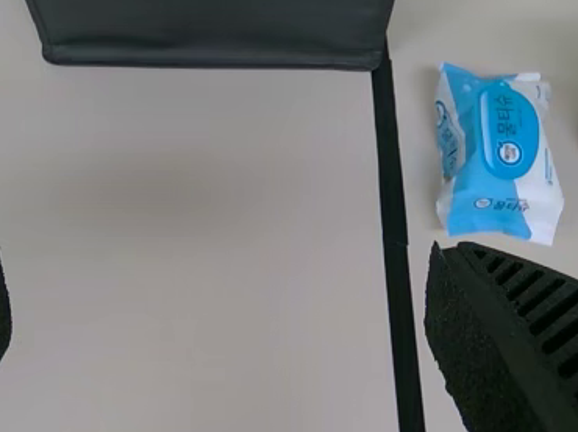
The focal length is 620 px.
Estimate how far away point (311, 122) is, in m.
0.512
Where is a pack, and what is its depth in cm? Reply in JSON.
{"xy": [500, 187], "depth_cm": 43.4}
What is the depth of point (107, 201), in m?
0.478
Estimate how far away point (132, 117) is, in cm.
51.1
